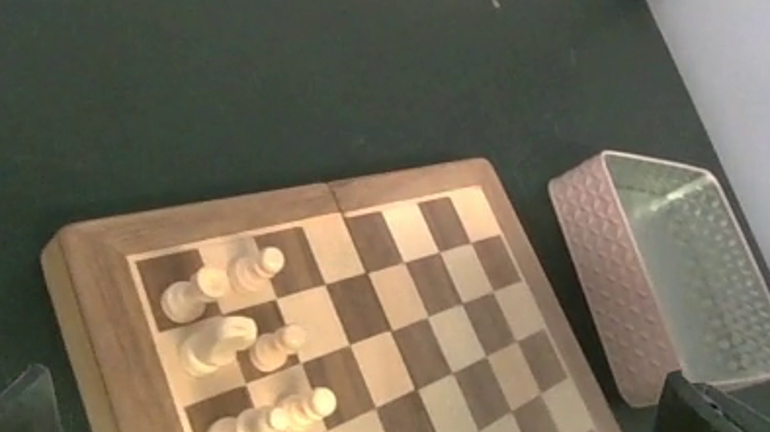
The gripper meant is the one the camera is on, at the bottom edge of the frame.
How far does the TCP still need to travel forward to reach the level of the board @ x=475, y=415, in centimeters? 21.9 cm
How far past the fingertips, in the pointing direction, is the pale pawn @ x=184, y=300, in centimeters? 17.8 cm
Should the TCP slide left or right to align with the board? right
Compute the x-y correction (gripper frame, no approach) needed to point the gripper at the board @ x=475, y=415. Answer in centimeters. 5.7 cm right, 21.0 cm down
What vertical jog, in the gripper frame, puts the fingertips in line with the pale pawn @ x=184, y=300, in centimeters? 11.2 cm down
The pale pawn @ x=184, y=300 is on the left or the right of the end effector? left
